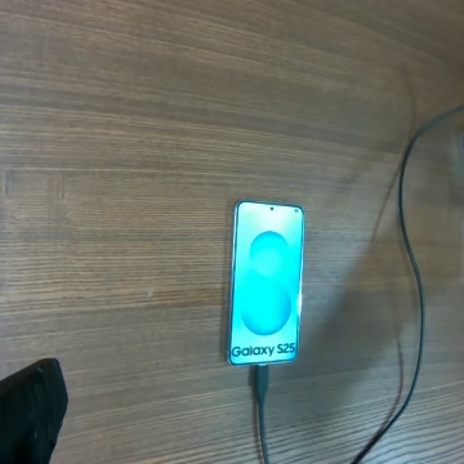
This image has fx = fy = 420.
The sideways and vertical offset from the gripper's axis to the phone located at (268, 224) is 3 mm to the left and 90 mm down.
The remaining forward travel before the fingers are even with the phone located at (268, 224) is 276 mm.
